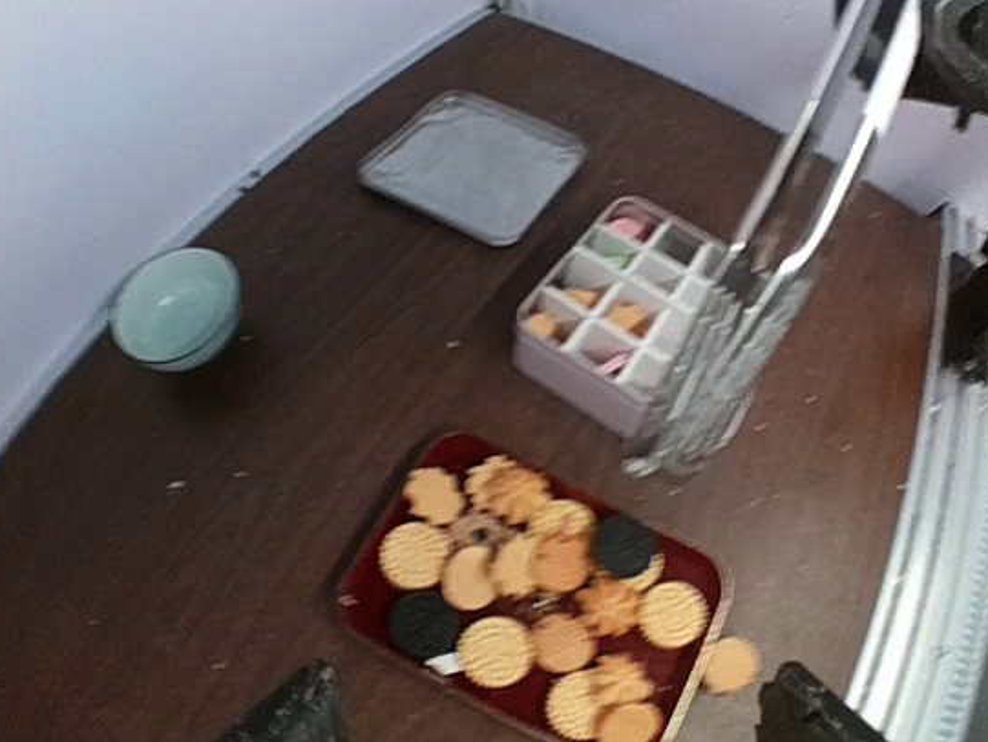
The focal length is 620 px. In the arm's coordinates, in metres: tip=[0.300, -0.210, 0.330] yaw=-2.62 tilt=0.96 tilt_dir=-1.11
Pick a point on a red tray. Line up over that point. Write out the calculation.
Red tray: at (367, 600)
Going straight down, the gripper lands at: (510, 707)
Gap right in the image ≈ -0.099 m
Gap up in the image ≈ 0.067 m
Image right, in the arm's axes = (cos(yaw), sin(yaw)) = (cos(-2.62), sin(-2.62)) = (-0.867, -0.498)
Image up, in the arm's axes = (-sin(yaw), cos(yaw)) = (0.498, -0.867)
Move = gap right × image right + gap up × image up = -0.099 × (-0.867, -0.498) + 0.067 × (0.498, -0.867) = (0.119, -0.009) m
Target = tip + move = (0.300, -0.210) + (0.119, -0.009) = (0.419, -0.219) m
Distance to move = √(0.119² + (-0.009)²) = 0.119 m
Lined up to begin with (within 0.02 m)? 0.119 ≥ 0.02, so no
